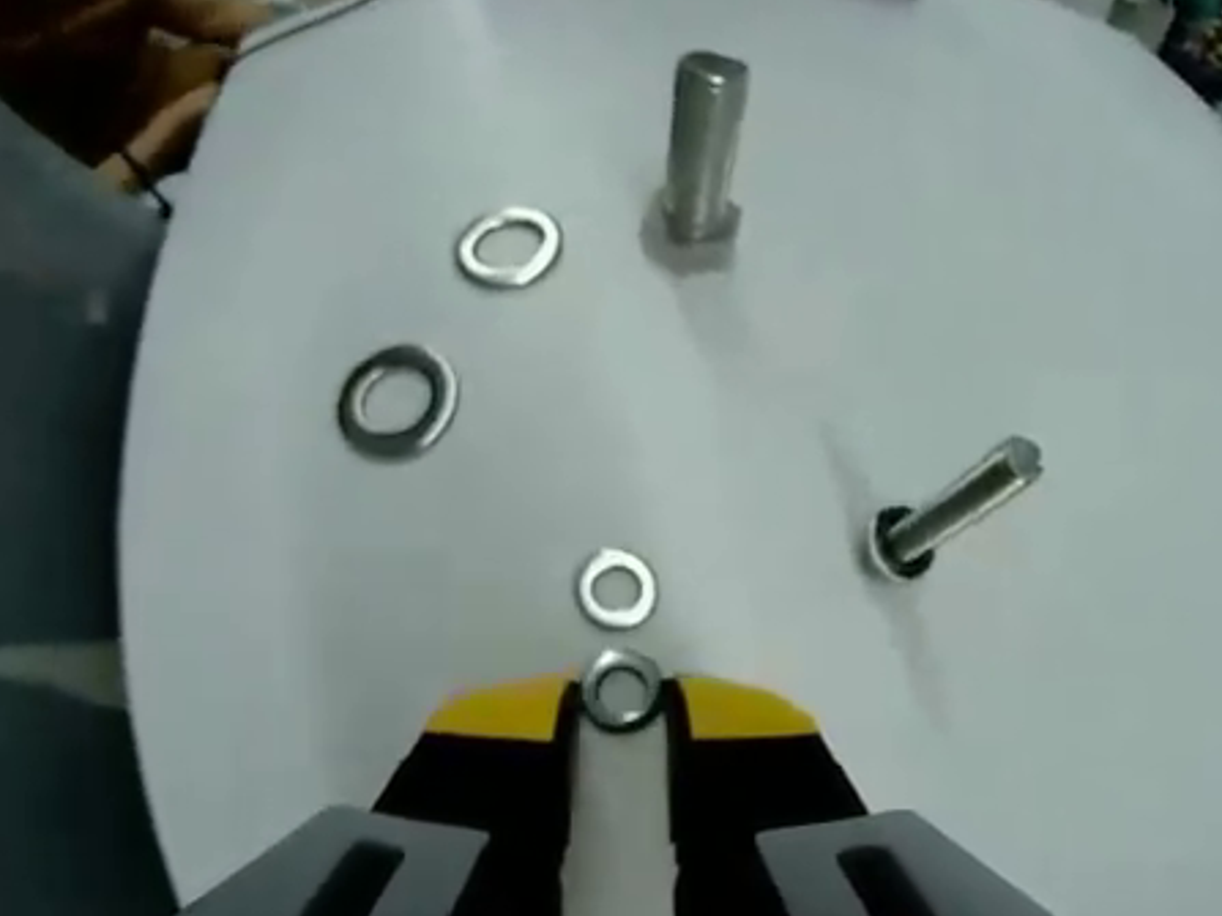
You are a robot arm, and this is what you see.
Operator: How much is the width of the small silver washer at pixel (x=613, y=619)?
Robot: 1.8 centimetres
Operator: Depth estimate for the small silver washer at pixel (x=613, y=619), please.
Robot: 12.9 centimetres
